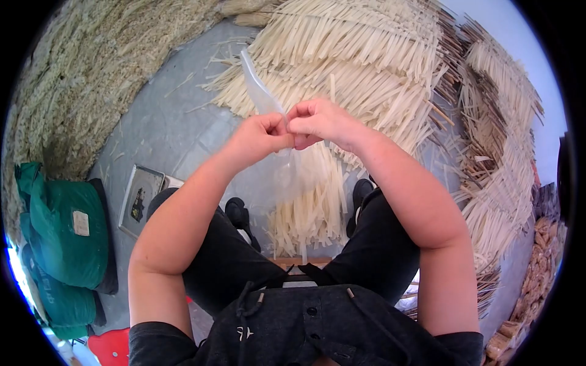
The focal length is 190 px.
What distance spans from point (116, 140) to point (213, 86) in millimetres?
782

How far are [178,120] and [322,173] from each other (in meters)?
0.802

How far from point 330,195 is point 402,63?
72.1cm

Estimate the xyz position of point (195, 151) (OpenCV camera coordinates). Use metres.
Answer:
(-0.430, -0.132, 0.798)

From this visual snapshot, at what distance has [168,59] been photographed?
975 millimetres

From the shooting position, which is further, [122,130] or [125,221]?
[122,130]

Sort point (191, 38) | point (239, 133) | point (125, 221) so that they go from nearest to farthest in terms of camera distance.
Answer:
point (239, 133)
point (125, 221)
point (191, 38)

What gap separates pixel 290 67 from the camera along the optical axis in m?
0.800

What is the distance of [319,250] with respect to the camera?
707 mm

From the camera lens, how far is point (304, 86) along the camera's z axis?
0.803 metres

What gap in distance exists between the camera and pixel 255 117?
0.266 metres

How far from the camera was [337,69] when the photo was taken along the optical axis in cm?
73.9

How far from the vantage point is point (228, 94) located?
0.852m

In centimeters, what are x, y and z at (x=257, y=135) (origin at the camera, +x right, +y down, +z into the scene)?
(-4.2, -6.3, 26.0)

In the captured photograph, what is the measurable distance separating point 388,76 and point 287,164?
62.5cm

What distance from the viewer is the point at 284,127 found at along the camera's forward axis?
28.5 centimetres

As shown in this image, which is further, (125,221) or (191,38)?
(191,38)

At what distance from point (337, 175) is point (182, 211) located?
0.634 m

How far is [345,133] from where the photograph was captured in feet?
0.765

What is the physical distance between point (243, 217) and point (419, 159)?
881 mm

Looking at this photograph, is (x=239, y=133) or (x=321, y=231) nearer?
(x=239, y=133)

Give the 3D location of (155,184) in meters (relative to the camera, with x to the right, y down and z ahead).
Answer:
(-0.572, 0.021, 0.669)

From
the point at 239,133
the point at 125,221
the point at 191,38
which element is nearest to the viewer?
the point at 239,133
